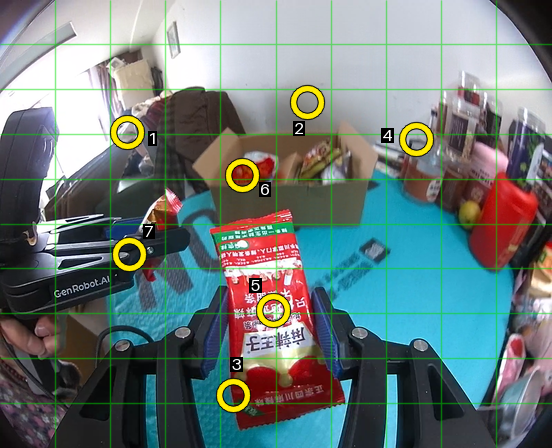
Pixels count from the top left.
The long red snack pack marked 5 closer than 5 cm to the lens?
no
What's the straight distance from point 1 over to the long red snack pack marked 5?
196.8 cm
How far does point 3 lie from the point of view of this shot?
8.5 cm
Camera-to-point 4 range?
36.6 cm
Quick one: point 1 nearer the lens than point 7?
no
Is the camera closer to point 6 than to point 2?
yes
